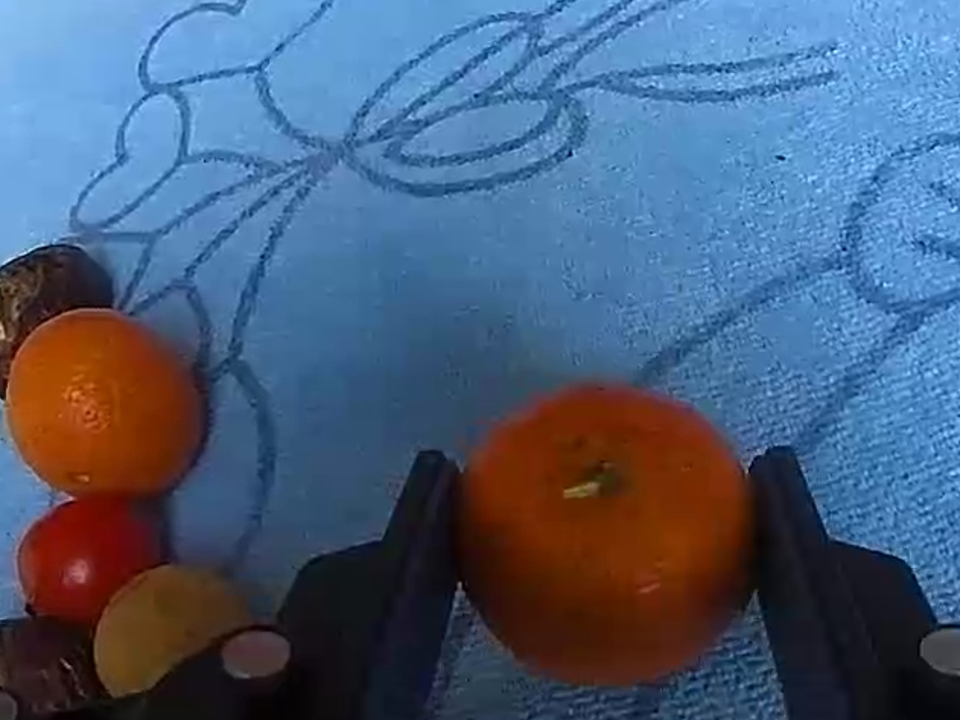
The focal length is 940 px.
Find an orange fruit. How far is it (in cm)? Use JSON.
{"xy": [609, 533], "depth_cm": 10.0}
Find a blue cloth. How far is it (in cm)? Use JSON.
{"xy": [659, 3], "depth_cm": 22.7}
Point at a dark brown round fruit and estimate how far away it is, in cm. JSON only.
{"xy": [50, 279], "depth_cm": 19.0}
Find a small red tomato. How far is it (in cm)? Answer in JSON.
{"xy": [84, 547], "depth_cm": 13.8}
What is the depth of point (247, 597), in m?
0.15
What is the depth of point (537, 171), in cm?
19.8
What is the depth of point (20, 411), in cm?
15.0
